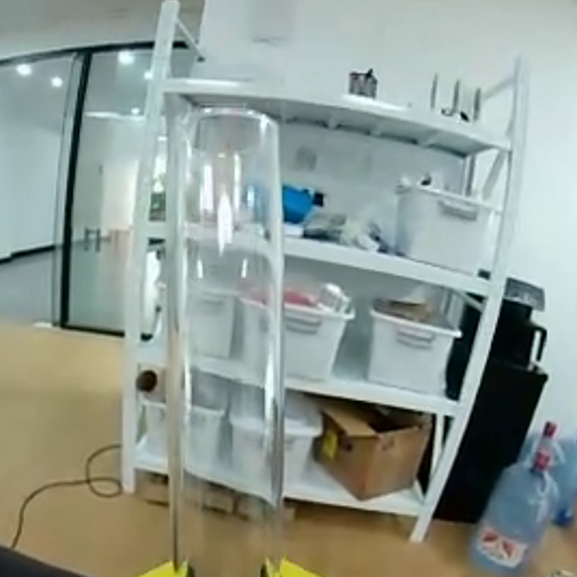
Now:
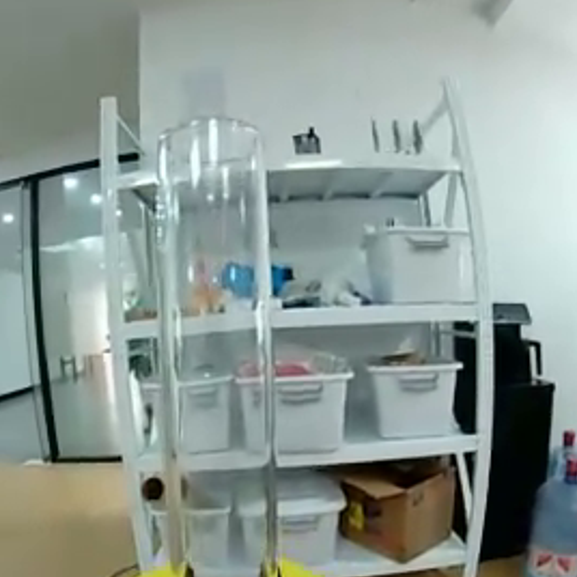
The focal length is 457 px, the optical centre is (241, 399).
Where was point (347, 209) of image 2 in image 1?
[391, 151]
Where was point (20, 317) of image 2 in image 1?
[52, 182]
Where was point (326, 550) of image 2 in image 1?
[295, 469]
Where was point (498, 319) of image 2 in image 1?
[511, 297]
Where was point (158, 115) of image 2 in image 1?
[220, 18]
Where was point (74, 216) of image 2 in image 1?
[123, 91]
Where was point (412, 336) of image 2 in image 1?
[424, 288]
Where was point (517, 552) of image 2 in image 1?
[469, 520]
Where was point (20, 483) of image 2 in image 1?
[26, 344]
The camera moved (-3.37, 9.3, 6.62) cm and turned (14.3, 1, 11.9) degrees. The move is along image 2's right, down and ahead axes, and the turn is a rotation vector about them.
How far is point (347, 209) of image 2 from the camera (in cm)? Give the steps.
Same point in image 1: (391, 151)
Lens distortion: too large to triangulate
Estimated depth ≈ 167.6 cm
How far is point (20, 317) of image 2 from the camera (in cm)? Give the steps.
Same point in image 1: (52, 182)
Lens distortion: too large to triangulate
Estimated depth ≈ 341.5 cm
